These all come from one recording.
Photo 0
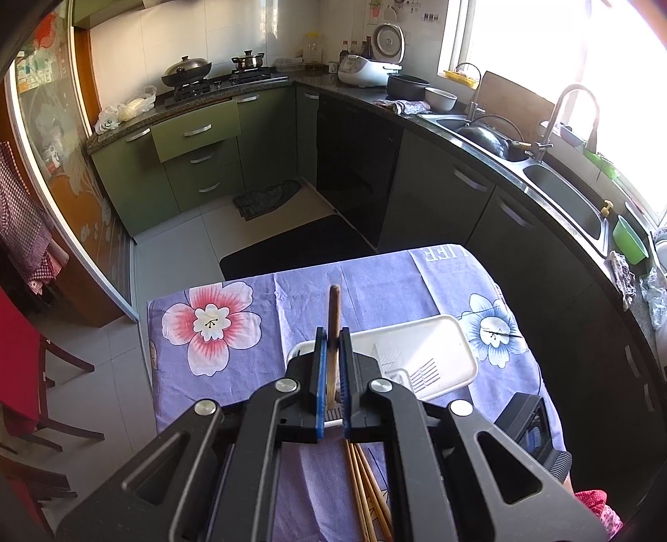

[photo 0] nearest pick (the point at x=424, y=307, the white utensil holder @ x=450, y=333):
the white utensil holder @ x=450, y=333
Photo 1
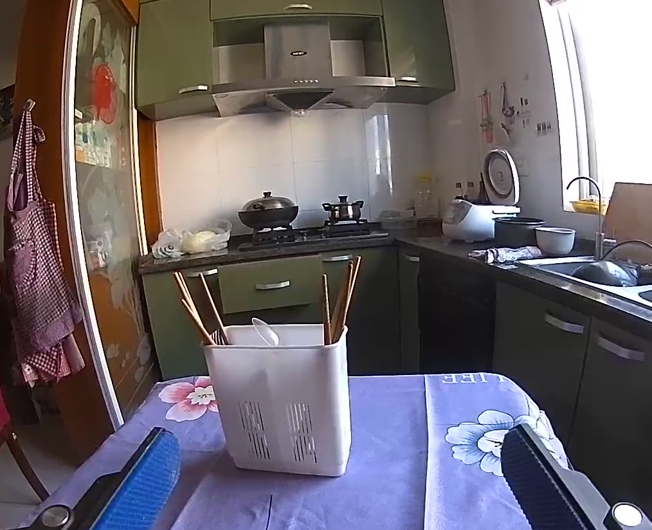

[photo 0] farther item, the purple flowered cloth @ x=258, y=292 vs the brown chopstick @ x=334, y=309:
the purple flowered cloth
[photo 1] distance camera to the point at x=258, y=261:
176.4 centimeters
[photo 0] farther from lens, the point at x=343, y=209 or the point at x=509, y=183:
the point at x=343, y=209
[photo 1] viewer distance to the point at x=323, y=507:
33.5 centimeters
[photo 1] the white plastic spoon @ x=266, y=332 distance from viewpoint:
42.2 centimeters
